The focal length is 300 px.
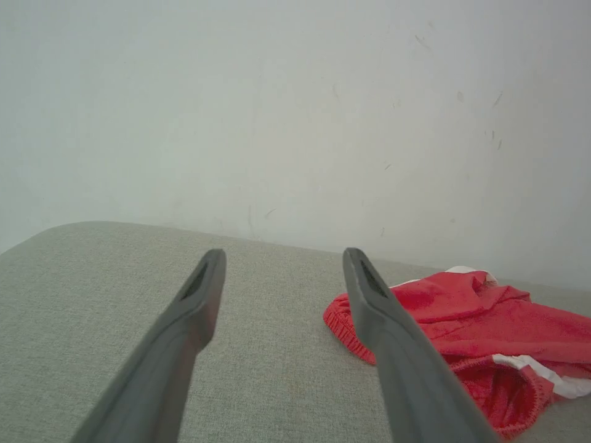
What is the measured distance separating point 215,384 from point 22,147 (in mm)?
596

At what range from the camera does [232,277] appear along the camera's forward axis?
14.01 inches

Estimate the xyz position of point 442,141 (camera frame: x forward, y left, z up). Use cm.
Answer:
(50.8, -25.0, 13.6)

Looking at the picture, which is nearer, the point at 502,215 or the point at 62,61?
the point at 62,61

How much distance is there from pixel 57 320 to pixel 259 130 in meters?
0.38

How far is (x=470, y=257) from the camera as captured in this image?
0.61 m

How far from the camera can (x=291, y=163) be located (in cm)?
53.7

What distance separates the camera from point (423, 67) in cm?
45.7

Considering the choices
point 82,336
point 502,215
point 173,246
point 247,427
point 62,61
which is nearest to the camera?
point 247,427

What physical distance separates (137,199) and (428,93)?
55.2 centimetres

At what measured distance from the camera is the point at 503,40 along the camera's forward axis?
43.5 cm

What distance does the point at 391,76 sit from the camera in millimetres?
465

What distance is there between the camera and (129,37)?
0.45 metres

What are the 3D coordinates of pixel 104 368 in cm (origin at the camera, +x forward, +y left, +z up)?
(22.9, 14.6, -11.3)

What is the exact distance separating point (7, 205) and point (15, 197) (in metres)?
0.03

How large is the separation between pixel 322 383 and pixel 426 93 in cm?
44.8

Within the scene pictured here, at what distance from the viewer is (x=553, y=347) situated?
0.836 feet

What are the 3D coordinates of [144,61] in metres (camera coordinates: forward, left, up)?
(0.467, 0.241, 0.254)

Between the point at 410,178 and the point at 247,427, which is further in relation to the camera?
the point at 410,178

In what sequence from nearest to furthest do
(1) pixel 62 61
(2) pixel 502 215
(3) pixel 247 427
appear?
(3) pixel 247 427, (1) pixel 62 61, (2) pixel 502 215

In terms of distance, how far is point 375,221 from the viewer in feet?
1.92

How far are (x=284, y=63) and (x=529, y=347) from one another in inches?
18.40
